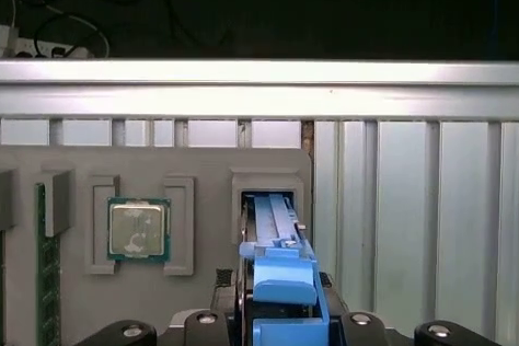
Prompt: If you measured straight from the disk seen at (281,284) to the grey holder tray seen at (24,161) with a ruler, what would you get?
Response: 20.6 centimeters

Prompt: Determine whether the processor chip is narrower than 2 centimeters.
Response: nope

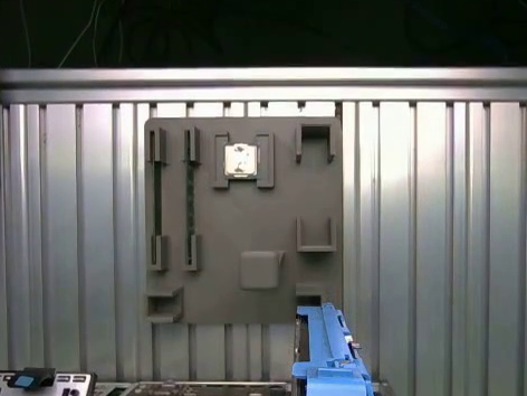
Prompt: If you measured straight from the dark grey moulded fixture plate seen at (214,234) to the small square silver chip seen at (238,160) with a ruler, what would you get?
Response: 8.1 centimeters

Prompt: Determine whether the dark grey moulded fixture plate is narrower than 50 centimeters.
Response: yep

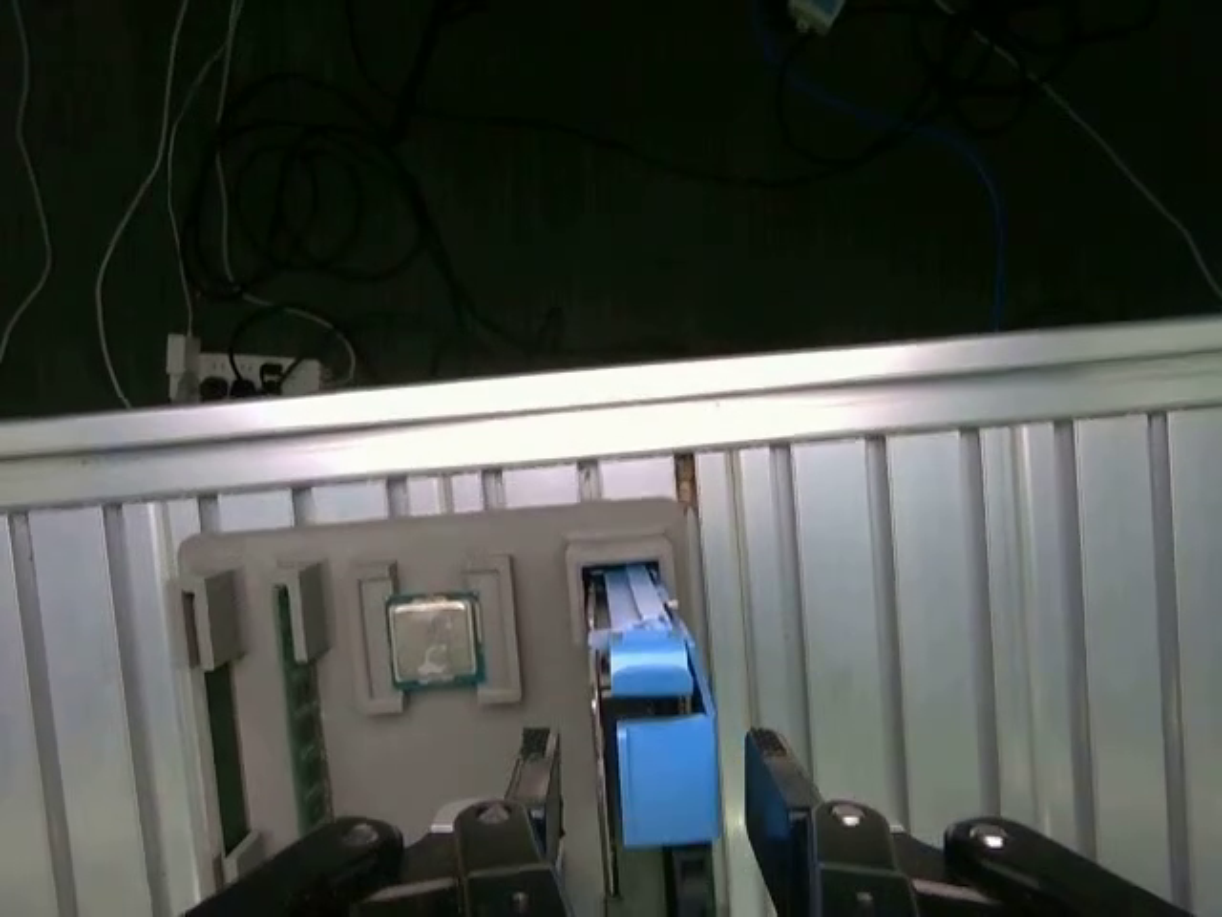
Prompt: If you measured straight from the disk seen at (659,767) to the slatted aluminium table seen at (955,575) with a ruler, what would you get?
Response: 21.0 centimeters

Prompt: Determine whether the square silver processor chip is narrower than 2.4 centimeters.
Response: nope

